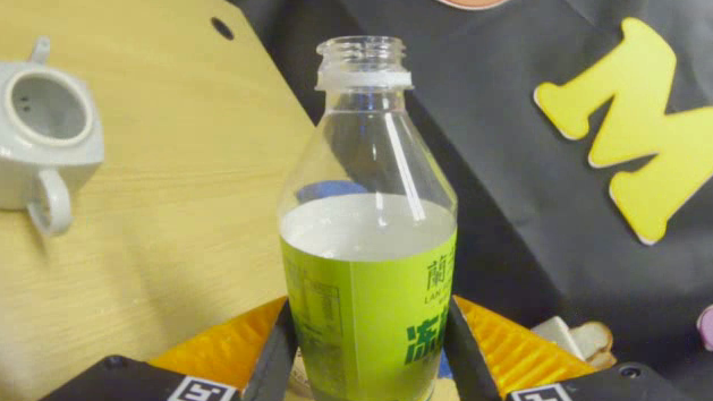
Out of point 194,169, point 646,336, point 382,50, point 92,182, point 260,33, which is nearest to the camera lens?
point 382,50

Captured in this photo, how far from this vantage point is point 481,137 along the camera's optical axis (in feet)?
1.844

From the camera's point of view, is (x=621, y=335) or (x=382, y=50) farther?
(x=621, y=335)

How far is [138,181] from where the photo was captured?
24.9 cm

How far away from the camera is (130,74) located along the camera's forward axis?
0.304 m

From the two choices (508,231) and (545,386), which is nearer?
(545,386)

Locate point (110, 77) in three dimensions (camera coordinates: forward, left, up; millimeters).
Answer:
(273, 242, 121)

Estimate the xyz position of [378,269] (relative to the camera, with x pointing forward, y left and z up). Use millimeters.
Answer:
(102, -6, -22)

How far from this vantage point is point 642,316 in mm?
438

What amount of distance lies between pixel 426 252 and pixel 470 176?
48.9cm

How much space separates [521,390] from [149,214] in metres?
0.259

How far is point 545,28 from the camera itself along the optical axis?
0.533 m

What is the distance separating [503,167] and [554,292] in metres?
0.251

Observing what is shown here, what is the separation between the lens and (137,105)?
0.293 m

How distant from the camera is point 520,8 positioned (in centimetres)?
54.9

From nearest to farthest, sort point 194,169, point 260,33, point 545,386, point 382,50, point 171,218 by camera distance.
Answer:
1. point 545,386
2. point 382,50
3. point 171,218
4. point 194,169
5. point 260,33

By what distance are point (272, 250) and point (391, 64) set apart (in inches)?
10.65

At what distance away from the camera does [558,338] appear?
0.414 metres

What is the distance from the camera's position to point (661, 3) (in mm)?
439

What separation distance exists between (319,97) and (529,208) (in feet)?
1.452

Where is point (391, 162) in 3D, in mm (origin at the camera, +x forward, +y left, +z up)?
(110, -11, 13)

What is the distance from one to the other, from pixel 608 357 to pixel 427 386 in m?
0.402

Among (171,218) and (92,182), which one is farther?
(171,218)
